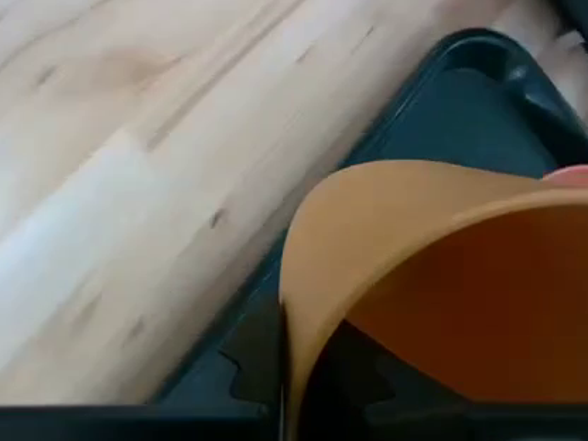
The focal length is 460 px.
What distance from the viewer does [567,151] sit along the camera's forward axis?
0.364 meters

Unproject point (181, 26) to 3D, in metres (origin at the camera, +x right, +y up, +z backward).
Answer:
(-0.064, 0.111, -0.258)

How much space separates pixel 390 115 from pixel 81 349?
22.5 cm

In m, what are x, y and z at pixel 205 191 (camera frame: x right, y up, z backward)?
(-0.050, 0.016, -0.256)

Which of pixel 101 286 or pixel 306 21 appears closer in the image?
pixel 101 286

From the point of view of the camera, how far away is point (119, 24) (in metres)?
0.243

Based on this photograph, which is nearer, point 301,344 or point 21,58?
point 301,344

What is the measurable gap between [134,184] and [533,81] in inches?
11.20

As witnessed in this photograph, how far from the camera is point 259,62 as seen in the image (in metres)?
0.276

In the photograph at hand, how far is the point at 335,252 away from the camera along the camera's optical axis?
93mm

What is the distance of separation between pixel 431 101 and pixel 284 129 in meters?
0.113

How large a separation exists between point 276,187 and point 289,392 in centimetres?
20.5

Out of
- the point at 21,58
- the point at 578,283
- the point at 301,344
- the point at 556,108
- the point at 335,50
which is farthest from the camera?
the point at 556,108

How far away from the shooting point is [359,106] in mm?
304

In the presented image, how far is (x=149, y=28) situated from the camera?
0.819 ft

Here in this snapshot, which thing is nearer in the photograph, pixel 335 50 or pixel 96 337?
pixel 96 337

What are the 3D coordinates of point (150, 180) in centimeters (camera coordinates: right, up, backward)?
(-7.8, 2.2, -24.3)

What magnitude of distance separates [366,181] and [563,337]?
0.062 metres

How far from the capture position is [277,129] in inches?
10.96

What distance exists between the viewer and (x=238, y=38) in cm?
27.2

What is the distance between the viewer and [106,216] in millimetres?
232

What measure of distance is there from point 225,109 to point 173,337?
132 mm

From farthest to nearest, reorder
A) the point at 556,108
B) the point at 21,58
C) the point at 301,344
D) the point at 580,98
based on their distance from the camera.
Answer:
the point at 580,98
the point at 556,108
the point at 21,58
the point at 301,344
